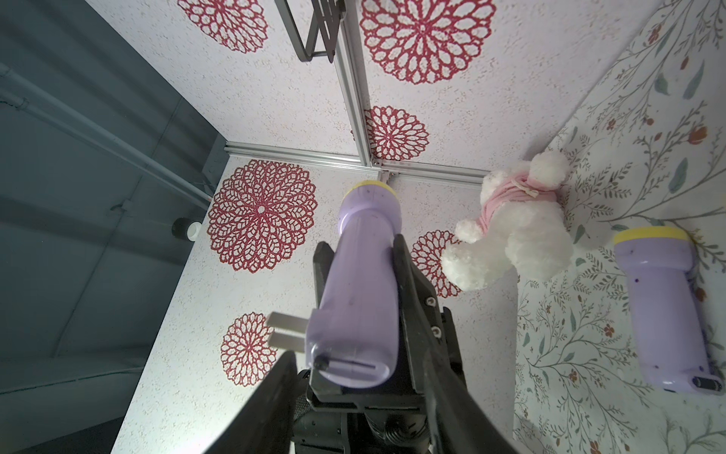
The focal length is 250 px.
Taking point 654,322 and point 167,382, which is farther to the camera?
point 167,382

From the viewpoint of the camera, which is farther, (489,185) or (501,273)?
(489,185)

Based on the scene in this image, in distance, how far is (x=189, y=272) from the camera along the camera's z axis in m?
0.792

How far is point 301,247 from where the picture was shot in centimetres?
75.9

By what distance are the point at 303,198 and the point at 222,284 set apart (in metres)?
0.344

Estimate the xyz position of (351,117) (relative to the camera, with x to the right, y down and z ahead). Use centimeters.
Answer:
(-2.0, -22.5, 58.4)

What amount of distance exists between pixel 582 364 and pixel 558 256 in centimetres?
13.9

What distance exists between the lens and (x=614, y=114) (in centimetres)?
33.6

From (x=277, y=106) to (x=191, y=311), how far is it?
0.606m

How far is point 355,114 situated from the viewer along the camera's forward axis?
0.580 meters

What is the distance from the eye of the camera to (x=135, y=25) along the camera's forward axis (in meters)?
0.523

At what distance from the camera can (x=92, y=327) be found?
227.9 cm

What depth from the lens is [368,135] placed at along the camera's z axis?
2.188 ft

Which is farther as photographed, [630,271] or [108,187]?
[108,187]

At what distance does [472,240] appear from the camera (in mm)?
514

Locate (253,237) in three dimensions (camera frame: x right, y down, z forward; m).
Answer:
(-0.332, 0.044, 0.795)

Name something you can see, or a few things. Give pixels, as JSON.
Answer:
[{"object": "prongs", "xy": [290, 321]}]

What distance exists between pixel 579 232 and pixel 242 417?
0.472 m
